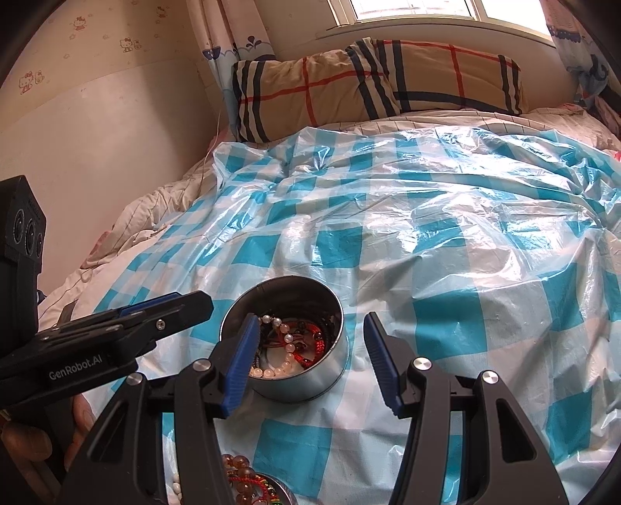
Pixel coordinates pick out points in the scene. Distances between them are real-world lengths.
1. need distance the spot at (335, 197) to the spot at (404, 111)
Tell me briefly.
Approximately 614 mm.
2. The spot at (142, 156) or the spot at (335, 197): which one is nearer the camera? Answer in a sentence.
That's the spot at (335, 197).
3. What is the Euclidean distance between the spot at (142, 156) and the spot at (261, 155)? Tell me briefly.
Estimated: 530 mm.
4. Distance between the spot at (296, 196) and the spot at (381, 415) please
Tell me briefly.
roughly 365 mm
